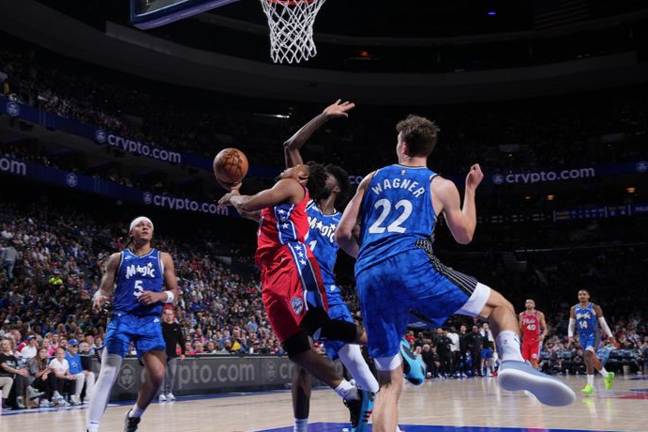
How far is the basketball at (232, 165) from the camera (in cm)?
570.3
